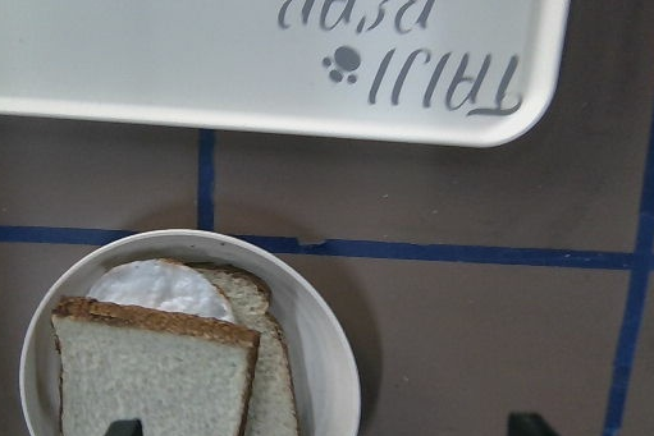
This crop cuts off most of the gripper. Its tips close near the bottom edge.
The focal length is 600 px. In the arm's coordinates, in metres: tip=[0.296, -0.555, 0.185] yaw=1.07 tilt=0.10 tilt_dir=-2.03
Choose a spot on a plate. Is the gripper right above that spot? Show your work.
Plate: pixel (324, 371)
Where the gripper would land: (332, 275)
Gap right in the picture ≈ -0.004 m
Gap up in the picture ≈ -0.053 m
Picture right, in the arm's axes = (cos(yaw), sin(yaw)) = (cos(1.07), sin(1.07)) = (0.480, 0.877)
Picture up, in the arm's axes = (-sin(yaw), cos(yaw)) = (-0.877, 0.480)
Move = gap right × picture right + gap up × picture up = -0.004 × (0.480, 0.877) + (-0.053) × (-0.877, 0.480) = (0.045, -0.029) m
New position = tip + move = (0.296, -0.555) + (0.045, -0.029) = (0.341, -0.584) m
Distance to move = √(0.045² + (-0.029)²) = 0.054 m
Lined up (within 0.02 m)? 0.054 ≥ 0.02, so no
